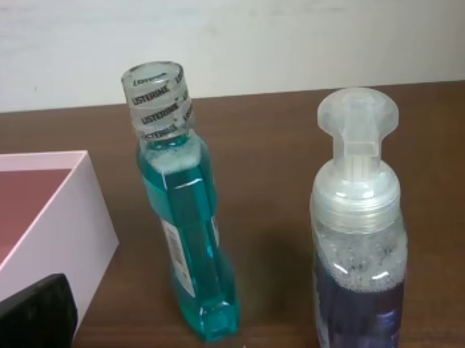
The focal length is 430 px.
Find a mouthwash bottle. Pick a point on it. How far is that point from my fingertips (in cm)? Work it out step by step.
Where the fingertips would meet: at (279, 297), depth ≈ 9.5 cm
Mouthwash bottle: at (173, 160), depth ≈ 21.8 cm
Forward = object depth − fingertip depth = 21.8 − 9.5 = 12.3 cm
Right of the fingertips ≈ -5.4 cm
Down from the fingertips ≈ -2.4 cm
Straight-line distance = √(forward² + right² + down²) = √(12.3² + (-5.4)² + (-2.4)²) = 13.6 cm
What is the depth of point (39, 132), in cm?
56.6
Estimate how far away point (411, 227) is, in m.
0.358
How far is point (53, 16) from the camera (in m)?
0.573
